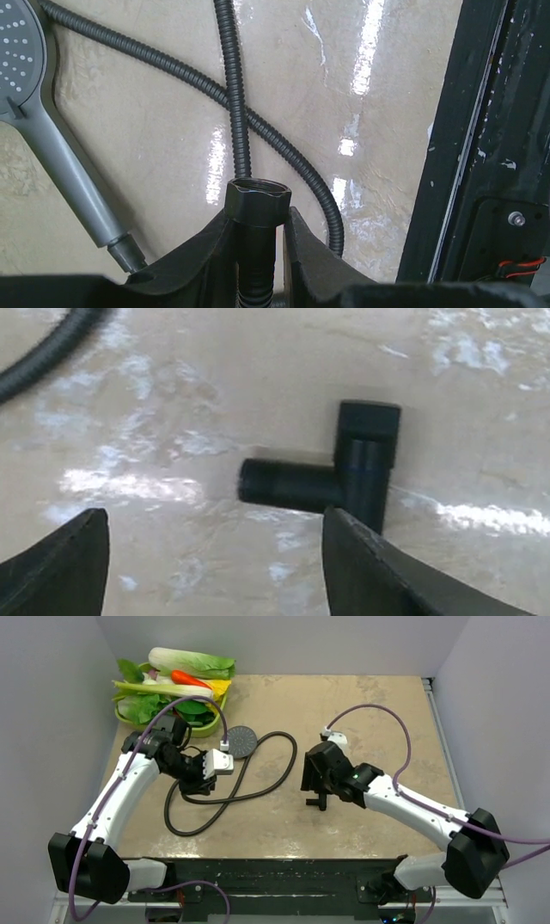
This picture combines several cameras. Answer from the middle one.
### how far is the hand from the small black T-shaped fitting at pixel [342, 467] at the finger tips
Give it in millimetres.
My estimate: 94 millimetres.

